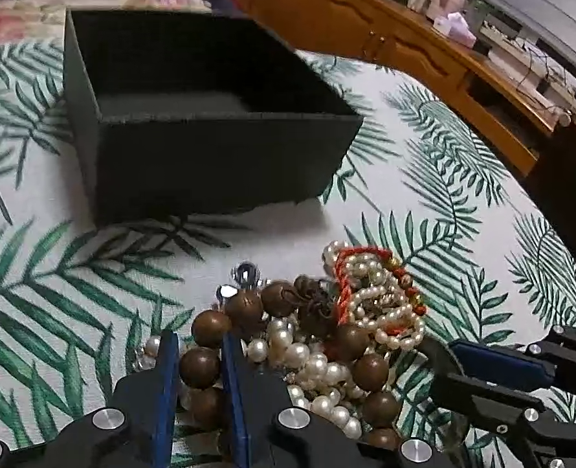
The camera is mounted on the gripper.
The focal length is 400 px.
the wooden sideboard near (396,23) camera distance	134cm
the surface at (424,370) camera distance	18cm
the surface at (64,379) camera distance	11cm
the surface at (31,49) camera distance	23cm
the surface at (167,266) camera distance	16cm
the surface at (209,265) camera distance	17cm
